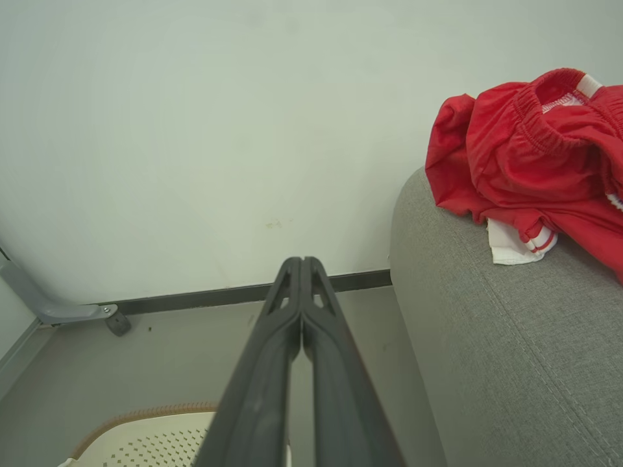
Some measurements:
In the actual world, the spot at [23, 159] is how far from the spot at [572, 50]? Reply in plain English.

The vector from the spot at [23, 159] to the spot at [572, 50] has a length of 0.961 metres.

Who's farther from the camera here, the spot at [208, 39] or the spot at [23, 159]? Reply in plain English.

Checking the spot at [208, 39] against the spot at [23, 159], the farther from the camera turns out to be the spot at [23, 159].

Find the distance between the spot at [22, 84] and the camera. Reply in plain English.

The distance from the camera to the spot at [22, 84] is 0.549 metres.

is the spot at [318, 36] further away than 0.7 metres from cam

Nope

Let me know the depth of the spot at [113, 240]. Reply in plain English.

The spot at [113, 240] sits 0.713 metres from the camera.

